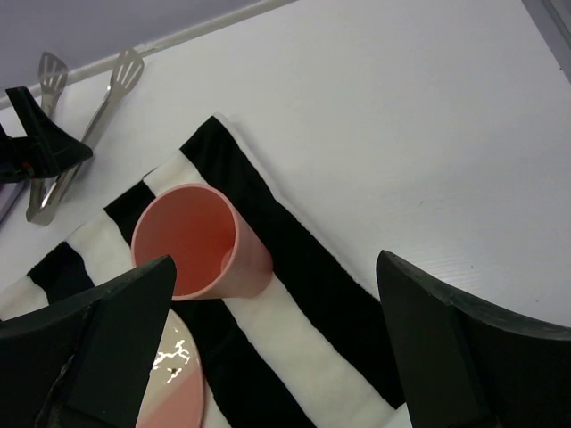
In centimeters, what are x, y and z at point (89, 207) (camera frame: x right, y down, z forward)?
(-25.7, -1.2, 45.5)

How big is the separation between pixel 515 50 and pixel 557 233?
0.206m

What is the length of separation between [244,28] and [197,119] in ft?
0.500

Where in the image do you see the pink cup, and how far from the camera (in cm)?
[192, 241], 31.5 cm

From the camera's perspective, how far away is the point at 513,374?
5.4cm

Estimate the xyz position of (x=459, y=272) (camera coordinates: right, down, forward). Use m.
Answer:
(0.157, 0.051, 0.318)

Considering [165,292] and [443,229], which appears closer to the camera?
[165,292]

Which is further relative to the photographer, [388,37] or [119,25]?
[119,25]

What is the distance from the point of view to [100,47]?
0.545 meters

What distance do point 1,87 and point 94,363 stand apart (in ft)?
2.275

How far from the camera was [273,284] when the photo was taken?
0.355 metres

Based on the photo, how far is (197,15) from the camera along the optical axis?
0.525 meters

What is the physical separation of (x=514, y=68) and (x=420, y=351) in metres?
0.393

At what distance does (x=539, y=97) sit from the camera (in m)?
0.353

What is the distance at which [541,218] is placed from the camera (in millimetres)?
316

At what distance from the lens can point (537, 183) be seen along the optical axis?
326mm

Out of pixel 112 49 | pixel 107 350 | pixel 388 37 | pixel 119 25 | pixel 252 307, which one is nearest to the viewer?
pixel 107 350

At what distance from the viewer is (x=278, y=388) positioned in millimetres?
321
